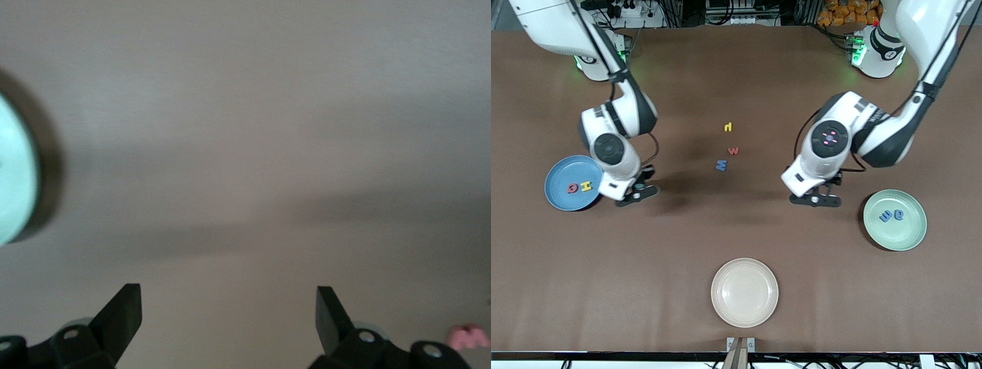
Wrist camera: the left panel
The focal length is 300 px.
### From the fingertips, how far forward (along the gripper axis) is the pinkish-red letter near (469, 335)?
approximately 14.0 centimetres

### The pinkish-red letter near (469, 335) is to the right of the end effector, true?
yes

